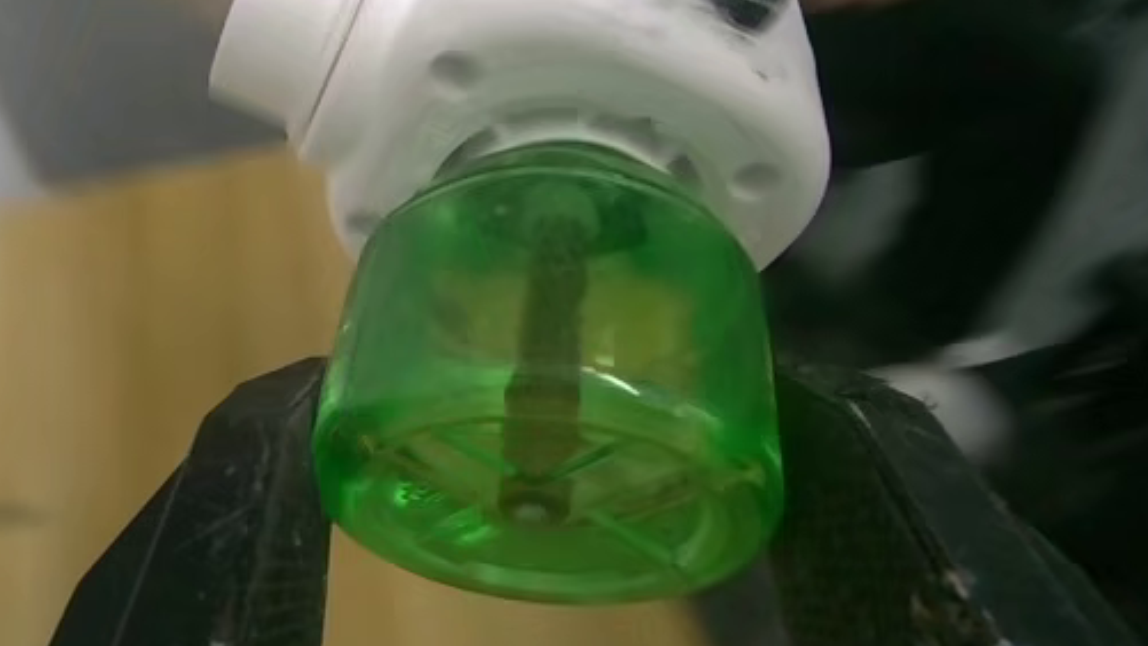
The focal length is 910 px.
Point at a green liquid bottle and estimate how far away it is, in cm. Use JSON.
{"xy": [516, 484], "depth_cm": 7.8}
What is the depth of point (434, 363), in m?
0.075
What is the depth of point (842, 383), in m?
0.082
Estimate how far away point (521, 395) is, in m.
0.071
